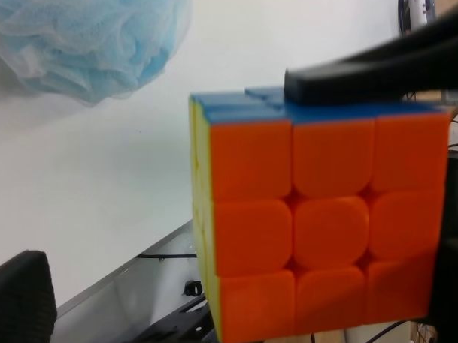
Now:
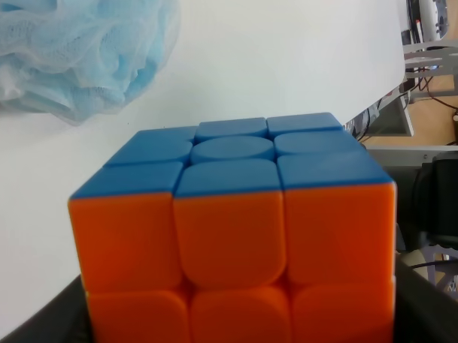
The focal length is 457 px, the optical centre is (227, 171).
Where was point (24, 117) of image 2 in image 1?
[38, 98]
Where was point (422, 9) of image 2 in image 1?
[412, 20]
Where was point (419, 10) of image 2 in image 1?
[409, 22]
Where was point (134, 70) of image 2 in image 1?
[148, 57]
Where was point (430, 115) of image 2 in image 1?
hidden
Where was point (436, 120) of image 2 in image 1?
hidden
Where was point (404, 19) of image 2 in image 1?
[395, 29]
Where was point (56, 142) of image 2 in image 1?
[66, 123]
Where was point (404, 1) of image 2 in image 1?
[395, 12]
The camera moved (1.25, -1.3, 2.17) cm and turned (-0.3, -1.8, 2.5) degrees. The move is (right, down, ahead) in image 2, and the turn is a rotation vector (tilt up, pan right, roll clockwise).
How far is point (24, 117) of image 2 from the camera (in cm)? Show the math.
In image 1: (38, 98)
Lens distortion: small
With the camera's turn undone = (38, 98) rotated by (0.3, 1.8, -2.5) degrees = (51, 104)
Parallax in x = 51 - 24 = 27 px
Pixels from centre = 51 - 227 = -176 px
Depth = (focal length * move right - pixels from centre * move ahead) / parallax = (457 * 1.25 - (-176) * 2.17) / 27 = (571.25 - (-381.92)) / 27 = 953.17 / 27 = 35.3 cm
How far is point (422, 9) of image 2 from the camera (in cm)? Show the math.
In image 1: (412, 20)
Lens distortion: small
With the camera's turn undone = (412, 20) rotated by (0.3, 1.8, -2.5) degrees = (422, 7)
Parallax in y = 7 - 9 = -2 px, too small to triangulate
Depth by eye ≈ 125.3 cm
